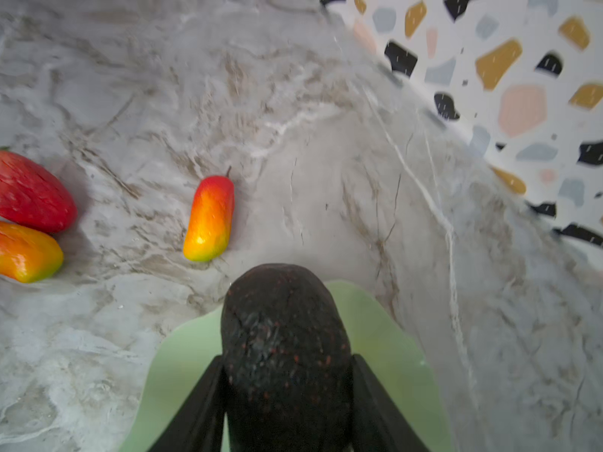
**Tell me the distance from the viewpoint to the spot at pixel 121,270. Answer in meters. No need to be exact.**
0.23 meters

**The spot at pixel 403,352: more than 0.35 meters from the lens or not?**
no

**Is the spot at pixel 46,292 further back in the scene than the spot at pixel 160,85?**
no

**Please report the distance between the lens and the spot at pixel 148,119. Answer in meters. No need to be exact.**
0.28 meters

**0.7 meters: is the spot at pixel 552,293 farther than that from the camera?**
no

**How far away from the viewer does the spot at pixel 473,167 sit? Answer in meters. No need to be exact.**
0.37 meters

